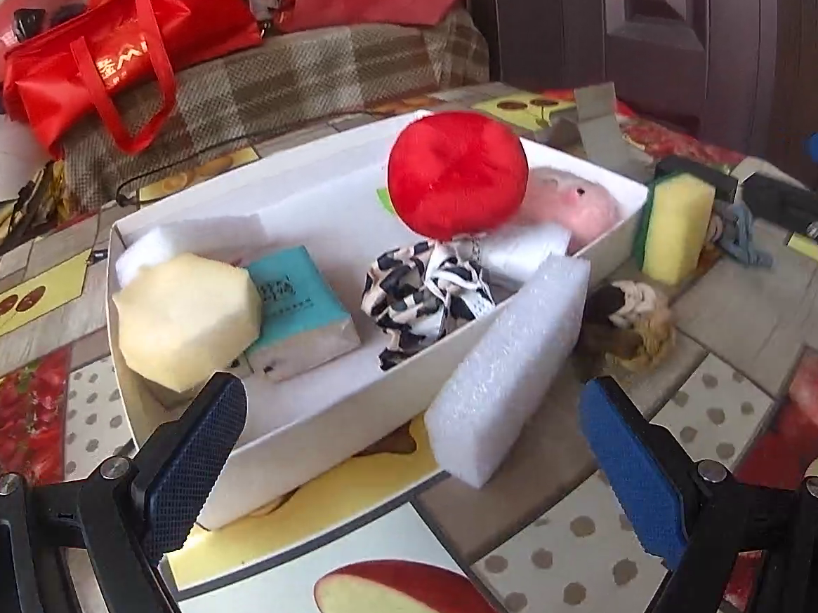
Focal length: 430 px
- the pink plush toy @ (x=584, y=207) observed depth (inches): 9.3
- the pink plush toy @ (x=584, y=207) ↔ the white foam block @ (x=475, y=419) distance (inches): 6.3
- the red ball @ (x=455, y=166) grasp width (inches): 2.6
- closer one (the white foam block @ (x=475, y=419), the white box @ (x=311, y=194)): white foam block
